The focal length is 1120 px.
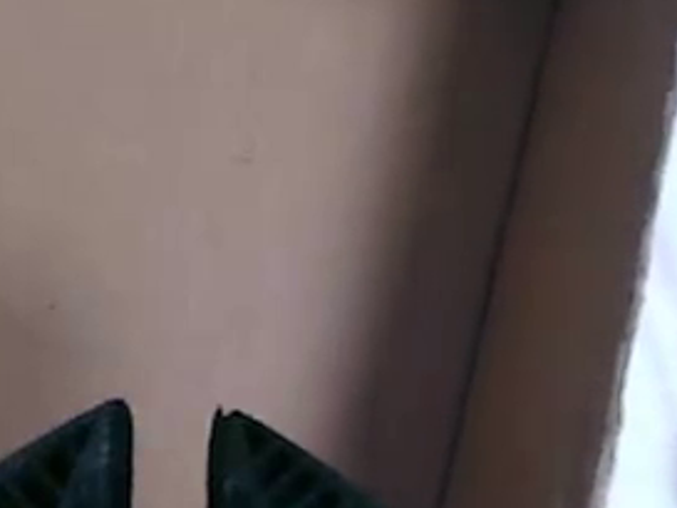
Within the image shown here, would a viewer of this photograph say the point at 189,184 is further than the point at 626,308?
Yes

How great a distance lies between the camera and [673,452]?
0.195 metres

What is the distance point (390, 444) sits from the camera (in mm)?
186

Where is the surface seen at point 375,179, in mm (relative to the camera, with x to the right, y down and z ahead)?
(6, -13, 201)

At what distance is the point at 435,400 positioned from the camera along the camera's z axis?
19.0 centimetres

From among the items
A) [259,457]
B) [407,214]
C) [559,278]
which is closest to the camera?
[259,457]

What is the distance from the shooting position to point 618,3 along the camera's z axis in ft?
0.596

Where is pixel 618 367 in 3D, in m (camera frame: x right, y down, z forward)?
(0.033, 0.014, 0.137)

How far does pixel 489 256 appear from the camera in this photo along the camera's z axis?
20.0 centimetres

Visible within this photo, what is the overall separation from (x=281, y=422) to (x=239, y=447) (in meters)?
0.056

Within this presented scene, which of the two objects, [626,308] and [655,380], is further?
[655,380]

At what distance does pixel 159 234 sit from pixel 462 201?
5.4 centimetres

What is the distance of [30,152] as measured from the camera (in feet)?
0.632

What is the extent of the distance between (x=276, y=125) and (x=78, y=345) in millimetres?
54

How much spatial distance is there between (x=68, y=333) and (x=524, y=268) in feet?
0.247

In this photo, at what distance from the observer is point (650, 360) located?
0.656 feet

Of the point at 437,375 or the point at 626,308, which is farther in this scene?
the point at 437,375

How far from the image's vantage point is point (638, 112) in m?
0.158

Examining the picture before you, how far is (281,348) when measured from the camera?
0.188m

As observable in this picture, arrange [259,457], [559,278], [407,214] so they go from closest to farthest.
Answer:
1. [259,457]
2. [559,278]
3. [407,214]

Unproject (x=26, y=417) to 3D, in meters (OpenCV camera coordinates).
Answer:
(-0.051, 0.027, 0.178)

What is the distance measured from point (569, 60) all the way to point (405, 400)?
0.064m
